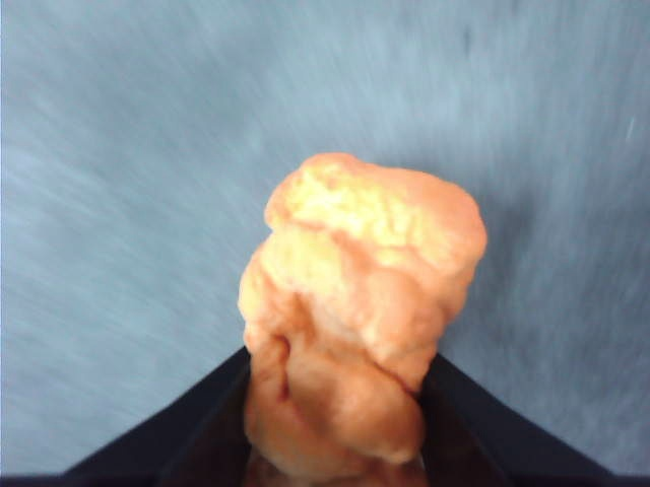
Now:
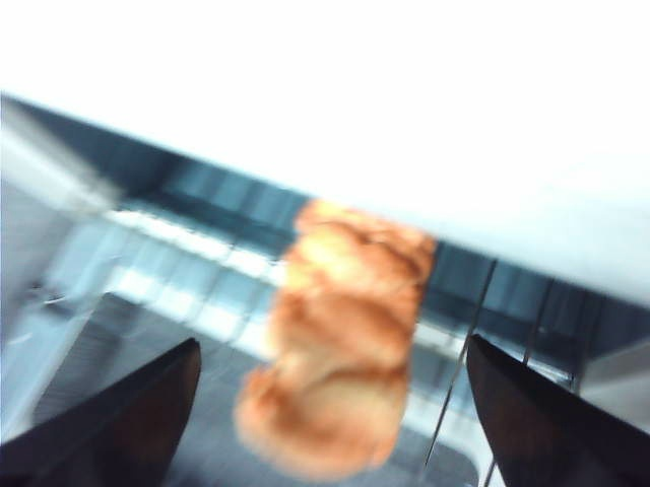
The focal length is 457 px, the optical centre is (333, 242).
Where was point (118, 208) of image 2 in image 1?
out of view
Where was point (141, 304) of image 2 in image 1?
out of view
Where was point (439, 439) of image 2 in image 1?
out of view
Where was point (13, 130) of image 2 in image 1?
out of view
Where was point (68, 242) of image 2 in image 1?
out of view
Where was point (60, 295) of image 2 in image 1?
out of view
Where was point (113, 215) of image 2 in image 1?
out of view
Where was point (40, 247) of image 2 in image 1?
out of view
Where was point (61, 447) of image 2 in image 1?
on the gripper
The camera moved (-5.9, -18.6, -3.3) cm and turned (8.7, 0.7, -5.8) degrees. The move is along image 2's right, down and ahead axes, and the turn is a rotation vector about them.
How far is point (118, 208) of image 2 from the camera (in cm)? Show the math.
Same point in image 1: out of view, so can't triangulate
Estimated depth ≈ 25.9 cm
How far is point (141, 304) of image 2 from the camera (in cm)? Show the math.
Same point in image 1: out of view, so can't triangulate
Estimated depth ≈ 29.7 cm
